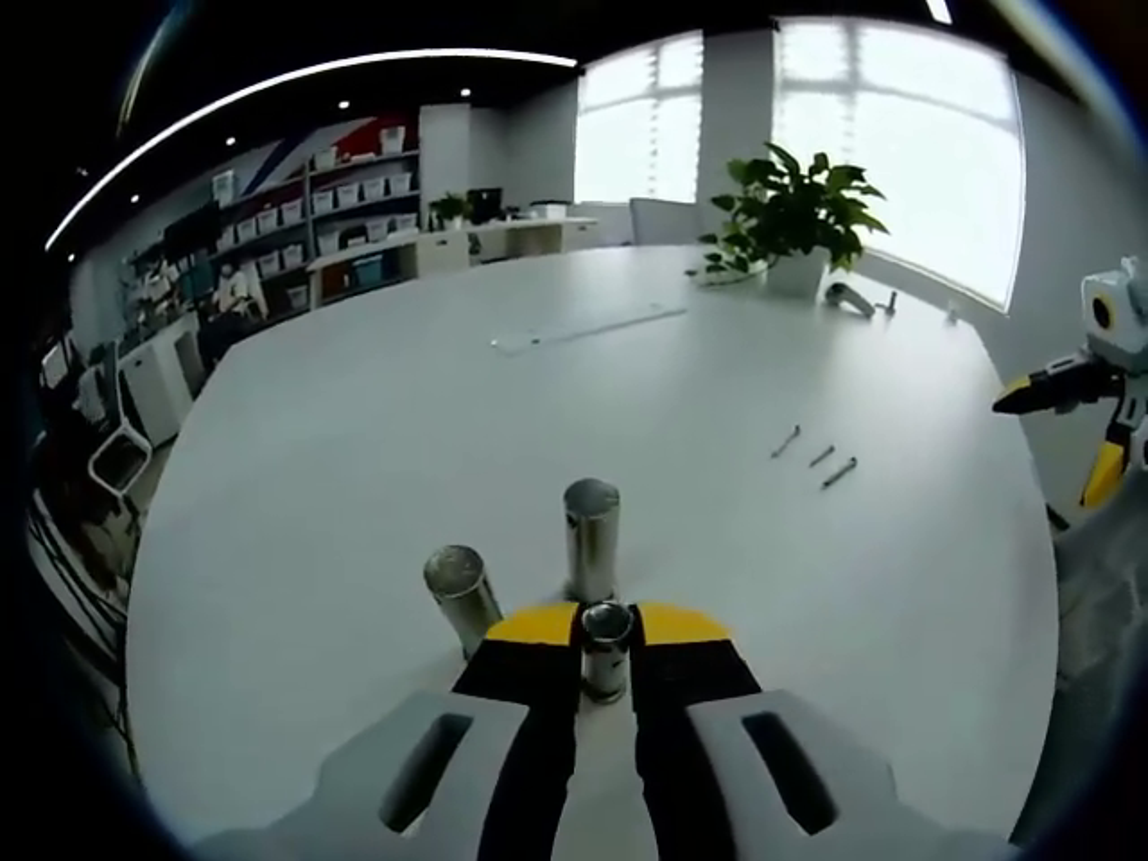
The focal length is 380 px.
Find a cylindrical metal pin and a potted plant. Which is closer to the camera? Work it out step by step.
Cylindrical metal pin: at (592, 501), depth ≈ 12.9 cm
Potted plant: at (795, 219), depth ≈ 63.8 cm
Compare the depths: 12.9 < 63.8
Answer: cylindrical metal pin
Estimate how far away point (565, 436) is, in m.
0.269
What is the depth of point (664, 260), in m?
0.938
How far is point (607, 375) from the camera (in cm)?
34.8
